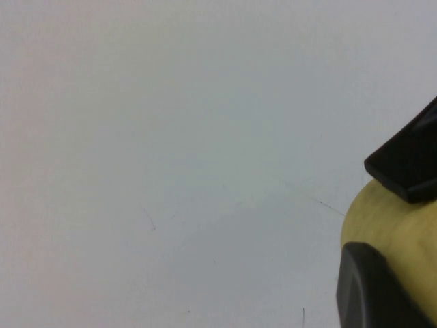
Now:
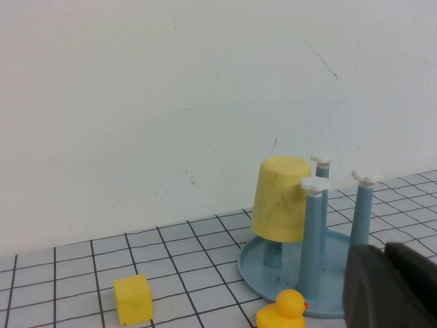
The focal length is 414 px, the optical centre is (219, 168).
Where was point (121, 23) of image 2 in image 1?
[84, 250]
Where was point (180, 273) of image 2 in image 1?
out of view
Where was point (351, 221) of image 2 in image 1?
out of view
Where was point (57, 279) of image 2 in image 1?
out of view
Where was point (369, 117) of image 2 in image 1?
hidden
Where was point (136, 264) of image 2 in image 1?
out of view
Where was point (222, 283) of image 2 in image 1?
out of view
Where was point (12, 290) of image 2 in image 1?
out of view
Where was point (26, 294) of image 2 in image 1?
out of view
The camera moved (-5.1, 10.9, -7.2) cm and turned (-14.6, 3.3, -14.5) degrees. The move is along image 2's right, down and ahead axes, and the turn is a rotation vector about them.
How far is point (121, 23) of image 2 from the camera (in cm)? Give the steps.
Match in image 1: (84, 250)
Lens distortion: small
Corrected for the turn = (84, 250) rotated by (14.6, -3.3, 14.5) degrees = (55, 105)
Parallax in y = 105 - 23 = 82 px
Pixels from centre = 105 - 168 = -63 px
Depth = (focal length * move down - pixels from centre * move ahead) / parallax = (414 * 10.9 - (-63) * (-7.2)) / 82 = (4512.6 - 453.6) / 82 = 4059 / 82 = 49.5 cm
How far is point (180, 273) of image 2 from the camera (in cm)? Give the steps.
Match in image 1: out of view, so can't triangulate
Depth: about 50.2 cm
